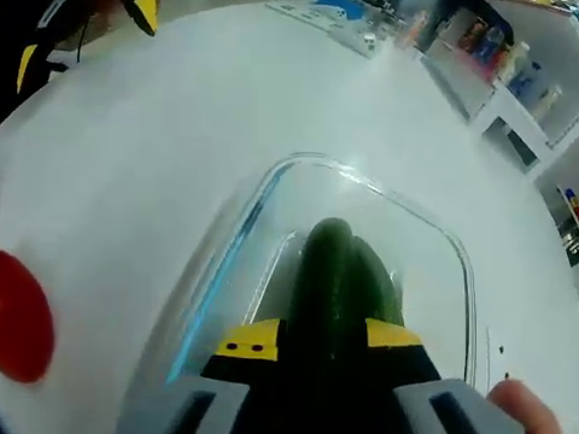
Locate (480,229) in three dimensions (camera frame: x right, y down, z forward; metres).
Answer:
(0.260, 0.022, 0.278)

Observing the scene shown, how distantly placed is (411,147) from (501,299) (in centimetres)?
24.6

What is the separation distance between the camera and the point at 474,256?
24.3cm

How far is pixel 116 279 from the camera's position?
4.86 inches

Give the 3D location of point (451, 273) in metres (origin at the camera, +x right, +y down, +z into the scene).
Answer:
(0.160, 0.060, 0.213)

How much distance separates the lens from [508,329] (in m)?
0.195

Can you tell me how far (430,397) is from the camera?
0.156 ft

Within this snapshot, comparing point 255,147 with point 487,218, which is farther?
point 487,218

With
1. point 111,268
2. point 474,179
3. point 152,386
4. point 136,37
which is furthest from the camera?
point 474,179

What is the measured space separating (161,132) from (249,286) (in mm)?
149

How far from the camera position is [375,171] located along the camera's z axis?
259mm

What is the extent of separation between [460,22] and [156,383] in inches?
284.65

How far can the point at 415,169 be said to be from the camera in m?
0.293

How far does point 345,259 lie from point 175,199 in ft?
0.392

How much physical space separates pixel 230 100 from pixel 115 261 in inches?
7.67

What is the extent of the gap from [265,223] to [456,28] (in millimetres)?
7072

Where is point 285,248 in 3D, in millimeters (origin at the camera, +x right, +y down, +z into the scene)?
(-3, 22, 174)

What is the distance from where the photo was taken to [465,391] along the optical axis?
0.046 meters

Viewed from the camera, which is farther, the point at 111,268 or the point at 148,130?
the point at 148,130

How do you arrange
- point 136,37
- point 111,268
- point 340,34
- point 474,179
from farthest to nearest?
point 340,34
point 474,179
point 136,37
point 111,268

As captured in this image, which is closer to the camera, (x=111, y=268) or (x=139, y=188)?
(x=111, y=268)

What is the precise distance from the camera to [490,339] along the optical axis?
7.10 inches

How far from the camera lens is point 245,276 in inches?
6.07
